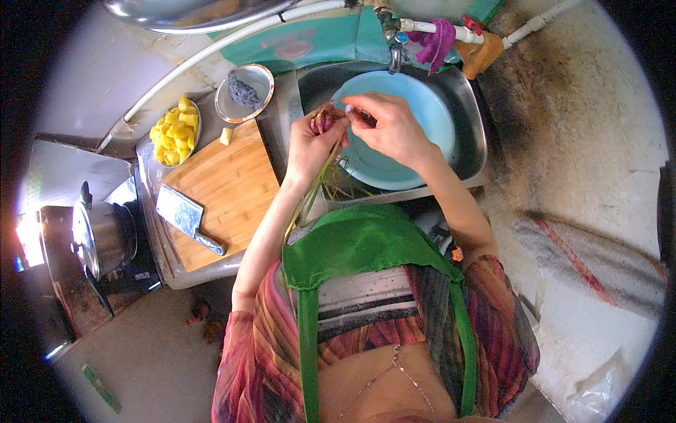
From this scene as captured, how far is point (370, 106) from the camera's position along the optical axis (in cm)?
22.8

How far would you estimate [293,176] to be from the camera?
0.268 m

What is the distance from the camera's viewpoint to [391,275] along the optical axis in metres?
0.212

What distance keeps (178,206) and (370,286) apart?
549 millimetres

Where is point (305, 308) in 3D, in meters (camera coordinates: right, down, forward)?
(-0.040, 0.091, 0.193)

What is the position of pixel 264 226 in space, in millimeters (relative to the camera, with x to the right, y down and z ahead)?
(-116, 16, 291)

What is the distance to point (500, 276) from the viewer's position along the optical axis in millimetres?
235

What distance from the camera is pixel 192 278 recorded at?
0.531 m

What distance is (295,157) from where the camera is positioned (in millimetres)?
265

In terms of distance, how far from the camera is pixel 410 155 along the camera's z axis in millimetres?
252

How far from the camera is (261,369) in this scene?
159 millimetres

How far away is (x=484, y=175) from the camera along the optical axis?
499mm

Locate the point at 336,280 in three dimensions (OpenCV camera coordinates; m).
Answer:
(-0.011, 0.068, 0.216)

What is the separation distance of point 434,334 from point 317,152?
242mm
